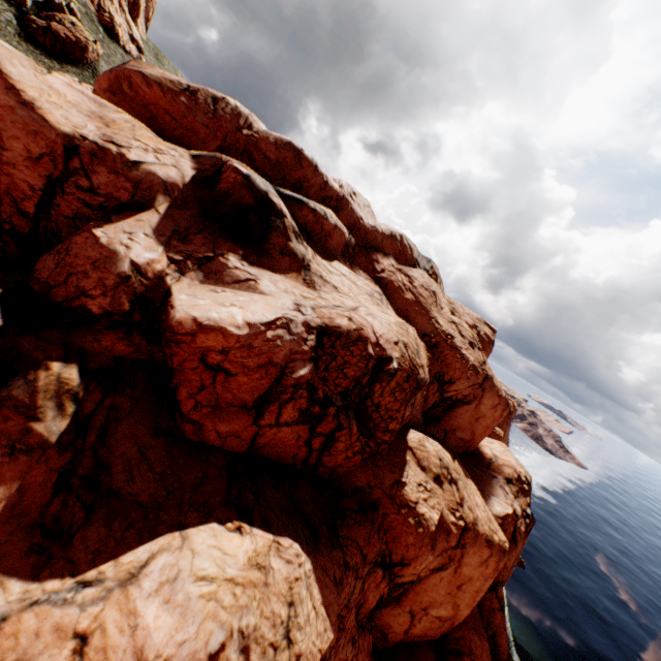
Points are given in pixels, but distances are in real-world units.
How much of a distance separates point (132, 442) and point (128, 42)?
86.4 metres

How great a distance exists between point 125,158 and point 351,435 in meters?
19.3

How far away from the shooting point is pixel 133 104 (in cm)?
2448

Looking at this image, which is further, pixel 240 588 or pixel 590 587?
pixel 590 587

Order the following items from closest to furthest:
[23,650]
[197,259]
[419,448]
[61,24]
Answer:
[23,650]
[197,259]
[419,448]
[61,24]

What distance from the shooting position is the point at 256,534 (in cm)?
1273

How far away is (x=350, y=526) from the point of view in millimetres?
17969

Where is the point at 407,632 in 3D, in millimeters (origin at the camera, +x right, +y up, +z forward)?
(5544, -21766, 23812)

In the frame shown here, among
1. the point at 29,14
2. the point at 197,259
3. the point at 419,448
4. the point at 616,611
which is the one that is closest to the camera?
the point at 197,259

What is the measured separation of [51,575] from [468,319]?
4106 centimetres

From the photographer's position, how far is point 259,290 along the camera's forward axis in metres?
18.5

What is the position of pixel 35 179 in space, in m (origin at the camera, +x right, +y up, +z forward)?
(-14.68, 7.53, 16.45)

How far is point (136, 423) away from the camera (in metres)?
14.2

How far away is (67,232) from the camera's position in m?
17.2

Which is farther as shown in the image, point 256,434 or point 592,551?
point 592,551

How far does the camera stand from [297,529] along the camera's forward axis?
14102 millimetres

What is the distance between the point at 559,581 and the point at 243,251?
222 feet

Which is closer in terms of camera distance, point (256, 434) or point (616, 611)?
point (256, 434)

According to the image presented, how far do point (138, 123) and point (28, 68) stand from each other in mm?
5421

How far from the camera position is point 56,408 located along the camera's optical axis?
12211 mm

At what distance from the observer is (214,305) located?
15.6 meters

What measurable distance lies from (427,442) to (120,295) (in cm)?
2169

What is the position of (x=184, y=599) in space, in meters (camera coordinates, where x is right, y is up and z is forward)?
(-4.33, -7.97, 9.79)
